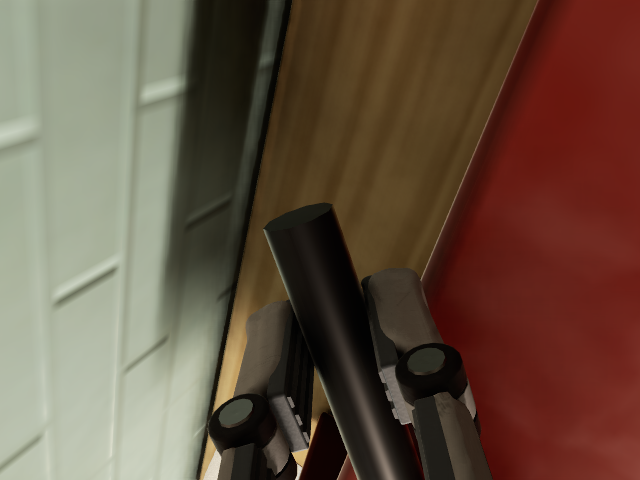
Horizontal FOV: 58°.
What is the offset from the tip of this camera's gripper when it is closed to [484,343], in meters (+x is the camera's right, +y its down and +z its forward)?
(0.037, 0.002, 0.020)

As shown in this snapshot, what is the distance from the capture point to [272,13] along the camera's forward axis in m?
0.45

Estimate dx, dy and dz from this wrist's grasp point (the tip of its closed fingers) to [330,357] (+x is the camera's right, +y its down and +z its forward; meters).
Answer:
(-0.002, 0.001, 0.000)

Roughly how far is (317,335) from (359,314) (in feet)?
0.03

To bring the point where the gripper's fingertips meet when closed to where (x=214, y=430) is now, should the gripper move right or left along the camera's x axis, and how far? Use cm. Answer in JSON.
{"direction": "left", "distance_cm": 2.3}

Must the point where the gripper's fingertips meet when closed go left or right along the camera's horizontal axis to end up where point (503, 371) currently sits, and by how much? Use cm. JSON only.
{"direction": "right", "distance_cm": 4.2}

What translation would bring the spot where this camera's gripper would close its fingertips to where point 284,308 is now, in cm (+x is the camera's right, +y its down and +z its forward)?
(-1.3, -0.9, 0.8)

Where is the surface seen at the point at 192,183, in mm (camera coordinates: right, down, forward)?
(-100, -44, 456)

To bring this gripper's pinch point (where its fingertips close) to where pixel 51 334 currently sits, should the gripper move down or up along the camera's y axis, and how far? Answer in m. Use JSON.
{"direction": "down", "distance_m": 0.039}

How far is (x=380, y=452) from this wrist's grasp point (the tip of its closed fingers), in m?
0.03

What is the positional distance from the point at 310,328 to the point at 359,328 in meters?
0.01

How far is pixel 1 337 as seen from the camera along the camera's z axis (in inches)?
13.69

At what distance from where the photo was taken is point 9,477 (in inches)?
16.52

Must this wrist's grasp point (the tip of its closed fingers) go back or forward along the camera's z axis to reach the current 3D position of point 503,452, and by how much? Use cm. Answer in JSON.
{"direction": "forward", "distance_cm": 3.1}

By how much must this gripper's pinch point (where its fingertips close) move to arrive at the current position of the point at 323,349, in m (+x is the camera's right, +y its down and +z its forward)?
(-0.004, 0.000, 0.000)

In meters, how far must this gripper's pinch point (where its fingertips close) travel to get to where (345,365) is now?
0.003

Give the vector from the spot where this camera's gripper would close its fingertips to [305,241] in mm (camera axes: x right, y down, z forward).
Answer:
(-7, -24, -8)

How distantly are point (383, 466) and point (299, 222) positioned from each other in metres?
0.06

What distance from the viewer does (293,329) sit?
0.13 meters

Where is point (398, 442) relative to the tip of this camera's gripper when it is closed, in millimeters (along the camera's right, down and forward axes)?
(14, 23, 8)
